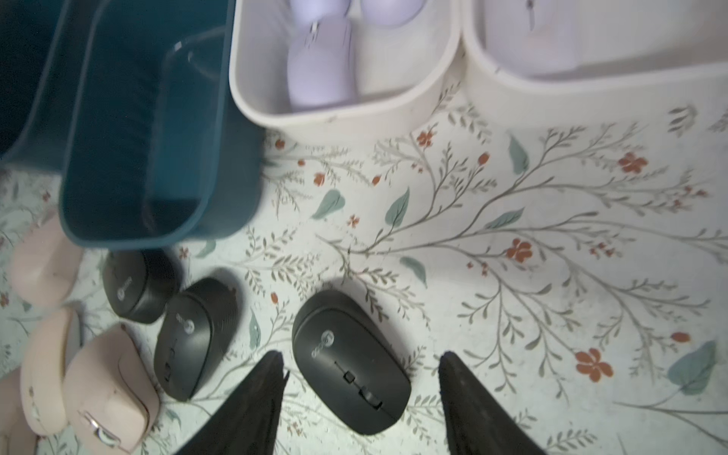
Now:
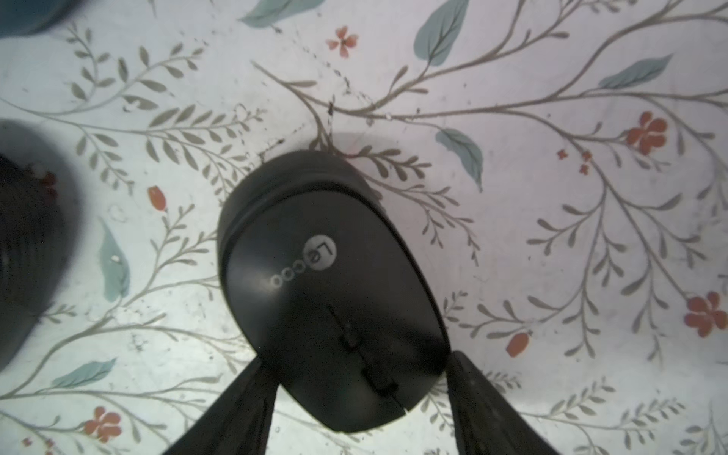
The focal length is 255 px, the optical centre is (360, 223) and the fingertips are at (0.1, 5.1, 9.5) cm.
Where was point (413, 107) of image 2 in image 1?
[387, 247]
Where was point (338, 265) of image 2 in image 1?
[335, 343]
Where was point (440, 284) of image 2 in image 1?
[409, 342]
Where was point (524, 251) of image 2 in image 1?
[457, 321]
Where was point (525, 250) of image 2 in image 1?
[457, 321]
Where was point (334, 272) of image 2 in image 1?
[334, 346]
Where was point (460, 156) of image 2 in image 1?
[413, 269]
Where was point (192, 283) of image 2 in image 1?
[287, 340]
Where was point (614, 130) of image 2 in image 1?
[498, 250]
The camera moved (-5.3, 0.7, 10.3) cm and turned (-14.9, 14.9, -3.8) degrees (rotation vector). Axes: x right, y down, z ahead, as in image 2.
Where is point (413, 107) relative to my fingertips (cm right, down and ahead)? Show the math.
Match in image 1: (387, 247)
Lens distortion: small
Without the rotation = (387, 247) rotated by (14.9, -14.9, 3.8) degrees = (320, 179)
Disparity in x = 320 - 413 = -93 px
Pixels from centre = 320 - 360 = -40 px
Depth = (focal length * move right - pixels from centre * move ahead) / disparity = (255 * (-5.3) - (-40) * 10.3) / (-93) = (-1351.5 - (-412)) / (-93) = -939.5 / (-93) = 10.1 cm
Right of the camera ~ 2.1 cm
Down from the camera ~ -4.3 cm
Offset = (right, down, depth) - fingertips = (2.1, -4.3, 10.1) - (0.1, 5.1, 9.5) = (2.0, -9.4, 0.6) cm
Between the fingers? no
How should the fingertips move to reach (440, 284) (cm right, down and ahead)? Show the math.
Match in image 1: (409, 342)
Lens distortion: small
Without the rotation = (409, 342) rotated by (14.9, -14.9, 3.8) degrees = (335, 268)
Disparity in x = 335 - 440 = -105 px
Pixels from centre = 335 - 360 = -25 px
Depth = (focal length * move right - pixels from centre * move ahead) / disparity = (255 * (-5.3) - (-25) * 10.3) / (-105) = (-1351.5 - (-257.5)) / (-105) = -1094 / (-105) = 10.4 cm
Right of the camera ~ 3.2 cm
Down from the camera ~ 2.3 cm
Offset = (right, down, depth) - fingertips = (3.2, 2.3, 10.4) - (0.1, 5.1, 9.5) = (3.1, -2.8, 0.9) cm
Between the fingers? no
